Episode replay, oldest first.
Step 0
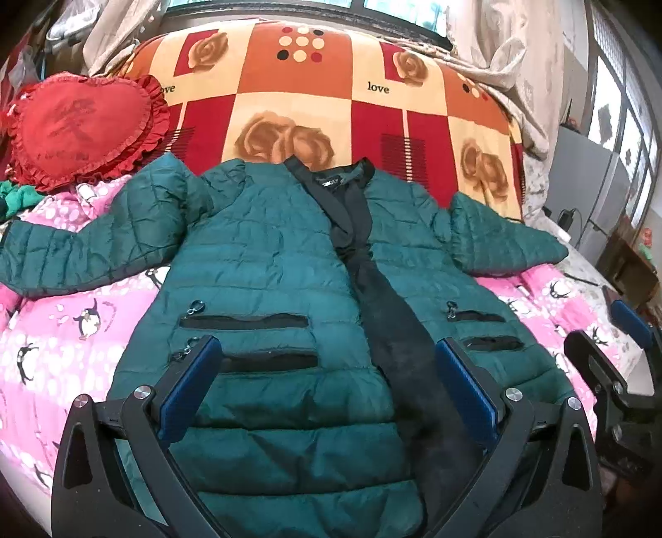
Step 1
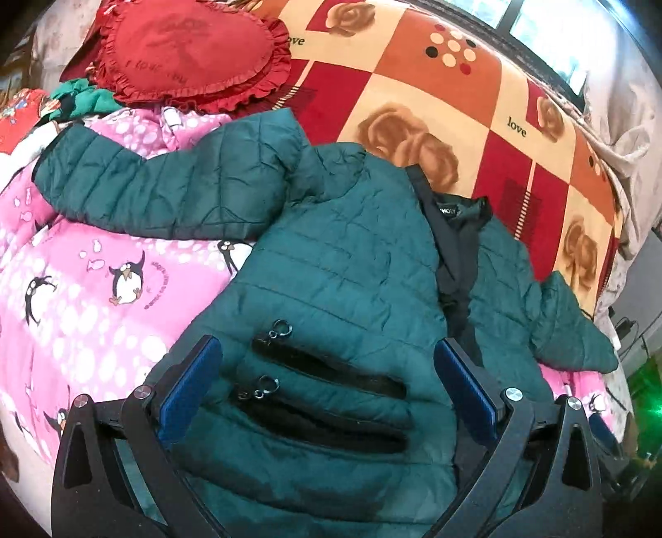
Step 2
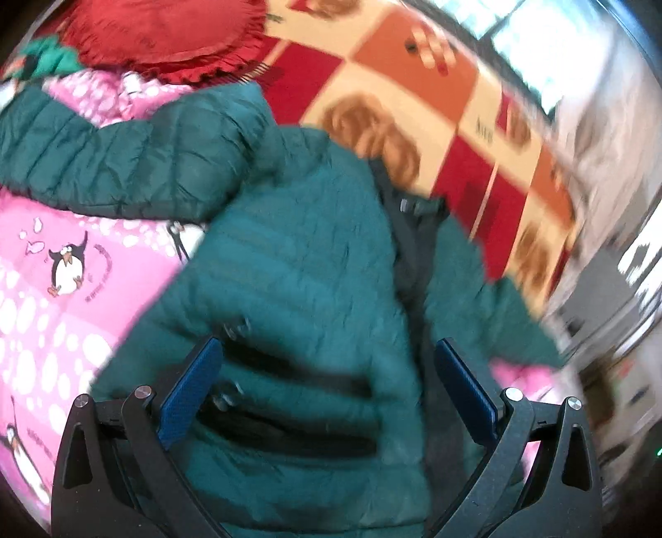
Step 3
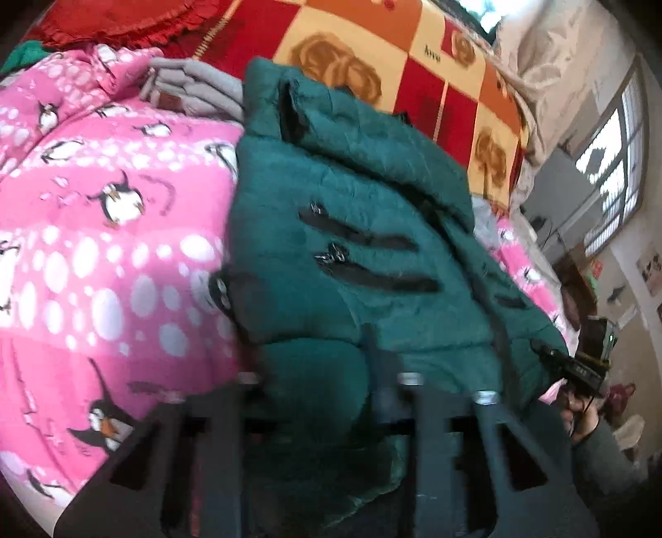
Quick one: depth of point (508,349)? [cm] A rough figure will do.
17 cm.
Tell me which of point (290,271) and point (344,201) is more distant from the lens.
Point (344,201).
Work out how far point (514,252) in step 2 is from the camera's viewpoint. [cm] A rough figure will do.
51 cm.
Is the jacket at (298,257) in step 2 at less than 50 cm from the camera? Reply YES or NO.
YES.
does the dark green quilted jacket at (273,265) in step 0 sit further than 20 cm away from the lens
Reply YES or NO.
YES.
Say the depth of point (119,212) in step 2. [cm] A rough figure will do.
16 cm.
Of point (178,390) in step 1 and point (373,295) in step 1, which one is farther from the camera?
Point (373,295) in step 1.
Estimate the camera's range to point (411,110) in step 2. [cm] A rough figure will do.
40 cm.
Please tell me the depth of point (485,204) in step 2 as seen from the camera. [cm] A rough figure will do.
47 cm.
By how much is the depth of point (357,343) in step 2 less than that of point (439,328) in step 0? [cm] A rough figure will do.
4 cm.
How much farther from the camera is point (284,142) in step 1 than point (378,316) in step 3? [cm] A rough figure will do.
11 cm.
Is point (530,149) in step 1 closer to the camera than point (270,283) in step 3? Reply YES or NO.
NO.
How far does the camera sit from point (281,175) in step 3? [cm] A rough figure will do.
18 cm.
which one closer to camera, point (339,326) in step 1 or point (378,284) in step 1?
Point (339,326) in step 1.
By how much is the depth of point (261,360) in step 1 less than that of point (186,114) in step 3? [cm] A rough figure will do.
12 cm.
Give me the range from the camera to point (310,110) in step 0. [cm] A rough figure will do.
47 cm.
